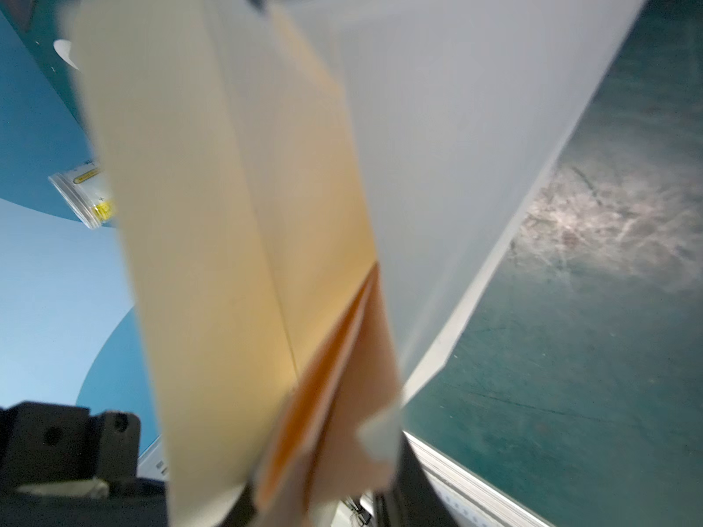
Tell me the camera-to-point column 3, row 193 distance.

423 mm

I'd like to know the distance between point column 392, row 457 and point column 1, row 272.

699 mm

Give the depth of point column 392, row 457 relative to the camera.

72 mm

